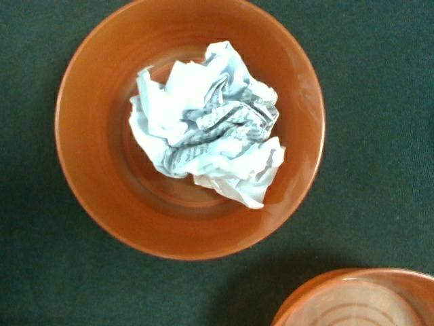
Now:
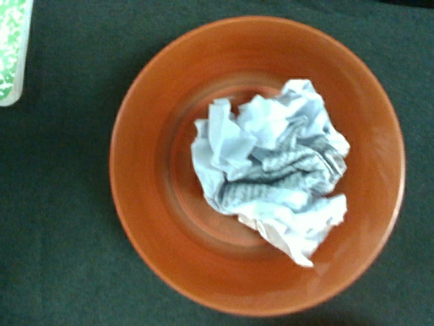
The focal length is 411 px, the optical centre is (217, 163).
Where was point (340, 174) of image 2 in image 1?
[272, 120]
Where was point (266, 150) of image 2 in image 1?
[200, 112]
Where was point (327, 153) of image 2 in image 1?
[255, 103]
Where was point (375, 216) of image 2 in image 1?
[309, 150]
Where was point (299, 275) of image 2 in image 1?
[258, 219]
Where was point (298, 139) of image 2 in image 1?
[227, 96]
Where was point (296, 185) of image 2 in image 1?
[229, 135]
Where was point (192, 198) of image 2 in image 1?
[151, 174]
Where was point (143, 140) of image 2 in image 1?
[91, 127]
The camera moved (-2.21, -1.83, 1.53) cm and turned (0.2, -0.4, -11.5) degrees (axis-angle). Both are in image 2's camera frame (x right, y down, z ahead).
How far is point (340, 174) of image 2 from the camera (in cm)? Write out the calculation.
Same point in image 1: (272, 120)
Lens distortion: small
Without the rotation = (272, 120) rotated by (-0.2, 0.4, 11.5) degrees = (282, 134)
Shift in x = 282 - 340 = -58 px
Pixels from centre = 282 - 217 = 65 px
Depth = (focal length × move right - pixels from centre × move ahead) / shift = (411 × (-2.21) - 65 × 1.53) / (-58) = (-908.31 - 99.45) / (-58) = -1007.76 / (-58) = 17.4 cm
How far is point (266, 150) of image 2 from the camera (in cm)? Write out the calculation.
Same point in image 1: (200, 112)
Lens distortion: small
Without the rotation = (200, 112) rotated by (-0.2, 0.4, 11.5) degrees = (213, 111)
Shift in x = 213 - 266 = -53 px
Pixels from centre = 213 - 217 = -4 px
Depth = (focal length × move right - pixels from centre × move ahead) / shift = (411 × (-2.21) - (-4) × 1.53) / (-53) = (-908.31 - (-6.12)) / (-53) = -902.19 / (-53) = 17.0 cm
